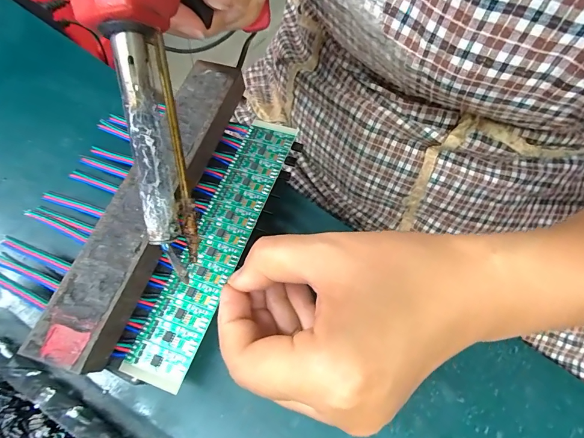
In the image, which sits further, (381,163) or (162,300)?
(381,163)

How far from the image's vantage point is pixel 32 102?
267 mm

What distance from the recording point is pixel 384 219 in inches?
12.14

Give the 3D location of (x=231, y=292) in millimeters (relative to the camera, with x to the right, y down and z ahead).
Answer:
(-29, 35, 168)

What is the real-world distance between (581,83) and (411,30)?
0.08 meters

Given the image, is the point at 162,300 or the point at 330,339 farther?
the point at 162,300

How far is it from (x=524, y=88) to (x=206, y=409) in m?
0.22

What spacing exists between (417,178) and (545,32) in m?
0.14

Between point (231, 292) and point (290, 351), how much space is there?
0.166 feet

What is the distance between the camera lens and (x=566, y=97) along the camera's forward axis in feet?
0.49

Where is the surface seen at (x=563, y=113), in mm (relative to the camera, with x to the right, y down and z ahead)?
(134, -52, 162)

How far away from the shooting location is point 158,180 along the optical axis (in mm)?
148

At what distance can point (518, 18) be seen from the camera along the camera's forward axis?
136 mm

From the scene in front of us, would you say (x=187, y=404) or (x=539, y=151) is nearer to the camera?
(x=187, y=404)

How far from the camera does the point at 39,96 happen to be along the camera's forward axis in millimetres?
268

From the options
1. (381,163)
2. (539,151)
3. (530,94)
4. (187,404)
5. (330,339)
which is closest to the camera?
(330,339)

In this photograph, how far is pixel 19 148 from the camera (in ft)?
0.83

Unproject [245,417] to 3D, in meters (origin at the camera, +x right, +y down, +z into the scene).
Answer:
(-0.024, 0.102, 0.180)

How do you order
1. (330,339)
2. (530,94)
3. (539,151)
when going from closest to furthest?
(330,339), (530,94), (539,151)

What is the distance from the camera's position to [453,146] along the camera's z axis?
0.781 feet

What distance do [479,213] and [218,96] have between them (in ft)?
0.70

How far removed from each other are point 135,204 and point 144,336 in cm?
6.8

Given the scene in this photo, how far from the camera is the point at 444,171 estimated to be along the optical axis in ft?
0.85
